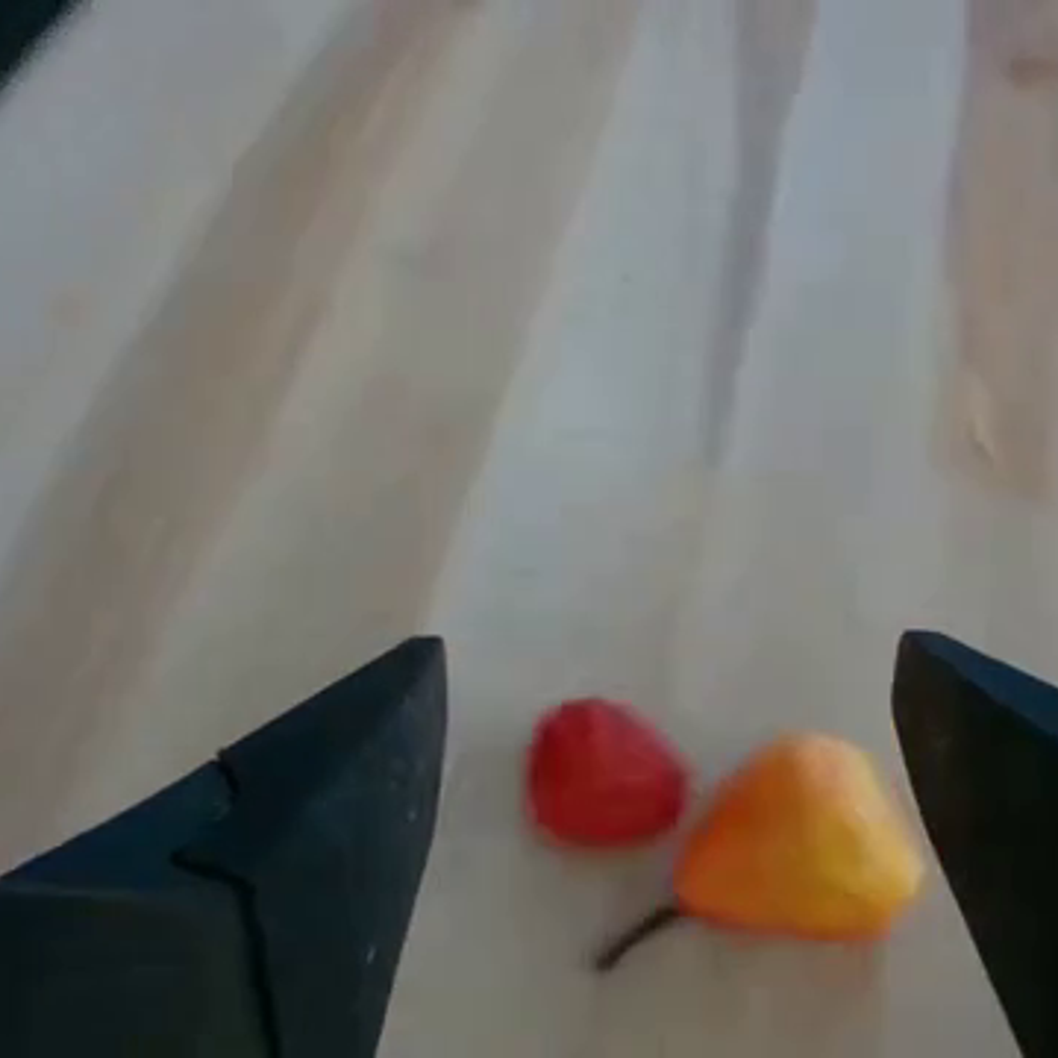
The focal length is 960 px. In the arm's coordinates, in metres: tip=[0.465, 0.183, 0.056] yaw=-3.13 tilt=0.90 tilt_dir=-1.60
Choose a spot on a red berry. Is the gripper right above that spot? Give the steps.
Red berry: at (606, 771)
Spot straight below the gripper: (658, 797)
Error right in the picture ≈ -0.008 m
Error up in the picture ≈ 0.003 m
Picture right, in the arm's axes = (cos(yaw), sin(yaw)) = (cos(-3.13), sin(-3.13)) = (-1.000, -0.012)
Picture up, in the arm's axes = (-sin(yaw), cos(yaw)) = (0.012, -1.000)
Move = error right × picture right + error up × picture up = -0.008 × (-1.000, -0.012) + 0.003 × (0.012, -1.000) = (0.008, -0.003) m
Goal = tip + move = (0.465, 0.183) + (0.008, -0.003) = (0.473, 0.180) m
Distance to move = √(0.008² + (-0.003)²) = 0.009 m
Lined up (within 0.02 m)? 0.009 < 0.02, so yes
